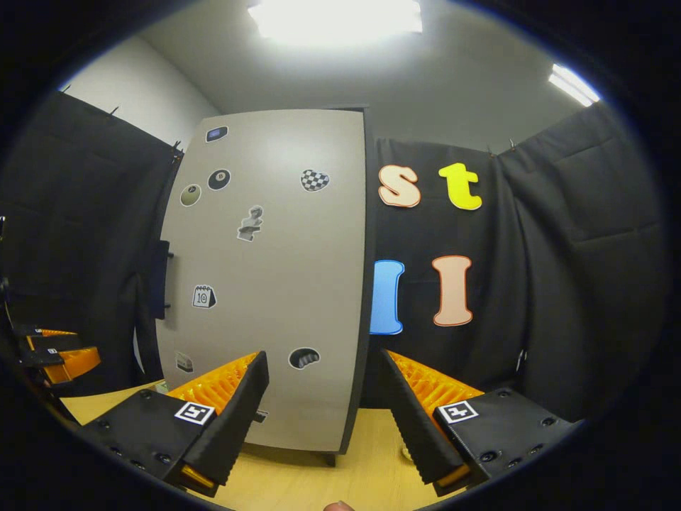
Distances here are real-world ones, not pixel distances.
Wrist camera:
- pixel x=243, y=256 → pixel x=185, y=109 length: 2275 millimetres
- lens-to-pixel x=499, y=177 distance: 896 millimetres
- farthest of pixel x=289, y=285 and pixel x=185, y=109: pixel x=185, y=109
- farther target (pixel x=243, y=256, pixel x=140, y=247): pixel x=140, y=247
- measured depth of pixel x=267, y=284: 320 millimetres
